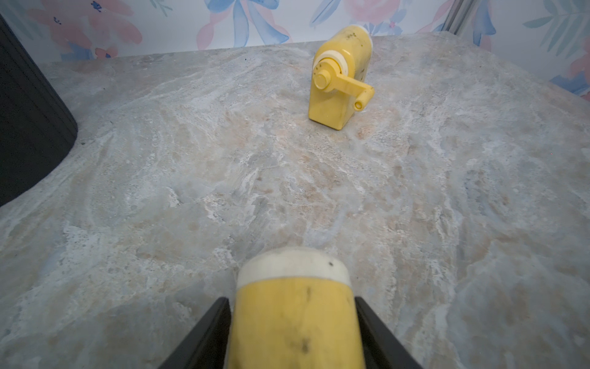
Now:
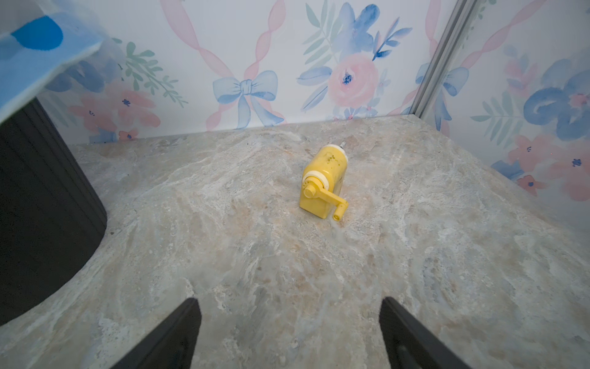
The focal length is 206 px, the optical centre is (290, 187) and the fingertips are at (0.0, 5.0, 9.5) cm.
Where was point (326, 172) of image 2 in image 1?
[346, 52]
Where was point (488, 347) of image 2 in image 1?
[554, 262]
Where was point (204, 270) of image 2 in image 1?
[192, 179]
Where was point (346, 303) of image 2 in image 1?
[368, 215]
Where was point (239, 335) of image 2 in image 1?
[234, 245]
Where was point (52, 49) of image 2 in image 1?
out of view
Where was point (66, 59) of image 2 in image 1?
out of view
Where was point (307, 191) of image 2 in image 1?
[319, 77]
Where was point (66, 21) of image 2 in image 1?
out of view
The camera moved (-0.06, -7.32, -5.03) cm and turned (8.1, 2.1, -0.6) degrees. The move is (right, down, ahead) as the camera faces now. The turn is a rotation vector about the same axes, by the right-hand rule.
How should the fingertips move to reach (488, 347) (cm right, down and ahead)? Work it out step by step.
Same point in image 1: (554, 262)
Lens distortion: small
Without the rotation = (554, 262) rotated by (-8.1, -2.1, 0.6) degrees = (550, 295)
Disparity in x = 550 - 488 = 62 px
Pixels from centre = 550 - 290 = 260 px
Depth = (focal length × move right - pixels from centre × move ahead) / disparity = (206 × (-0.06) - 260 × (-5.03)) / 62 = (-12.36 - (-1307.8)) / 62 = 1295.44 / 62 = 20.9 cm
Right of the camera ≈ 20.1 cm
Down from the camera ≈ 15.1 cm
From the fingertips = (right, down, depth) - fingertips = (20.1, 15.1, 20.9) - (0.0, 5.0, 9.5) = (20.1, 10.1, 11.4) cm
Between the fingers? no
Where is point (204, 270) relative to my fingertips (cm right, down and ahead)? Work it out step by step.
Same point in image 1: (192, 179)
Lens distortion: small, but non-square pixels can throw off triangulation
Depth by eye ≈ 24.9 cm
Right of the camera ≈ -10.4 cm
Down from the camera ≈ 9.3 cm
From the fingertips = (right, down, depth) - fingertips = (-10.4, 9.3, 24.9) - (0.0, 5.0, 9.5) = (-10.4, 4.3, 15.4) cm
Between the fingers? no
